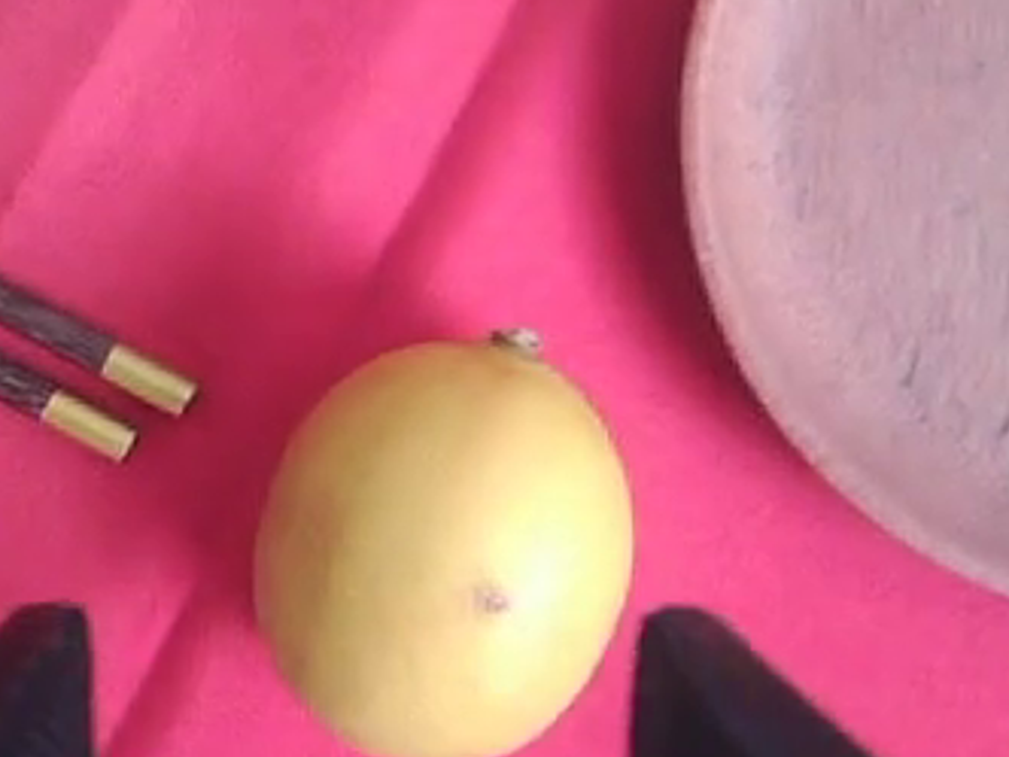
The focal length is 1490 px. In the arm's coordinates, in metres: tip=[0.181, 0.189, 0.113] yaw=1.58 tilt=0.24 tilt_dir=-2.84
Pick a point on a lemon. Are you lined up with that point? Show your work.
Lemon: pixel (445, 551)
Where the gripper would land: (398, 485)
Offset right in the picture ~ 0.006 m
Offset up in the picture ~ -0.008 m
Picture right, in the arm's axes = (cos(yaw), sin(yaw)) = (cos(1.58), sin(1.58)) = (-0.009, 1.000)
Picture up, in the arm's axes = (-sin(yaw), cos(yaw)) = (-1.000, -0.009)
Move = offset right * picture right + offset up * picture up = 0.006 * (-0.009, 1.000) + (-0.008) * (-1.000, -0.009) = (0.008, 0.006) m
New position = tip + move = (0.181, 0.189) + (0.008, 0.006) = (0.189, 0.195) m
Length of the move = sqrt(0.008**2 + 0.006**2) = 0.010 m
Lined up (within 0.02 m)? 0.010 < 0.02, so yes
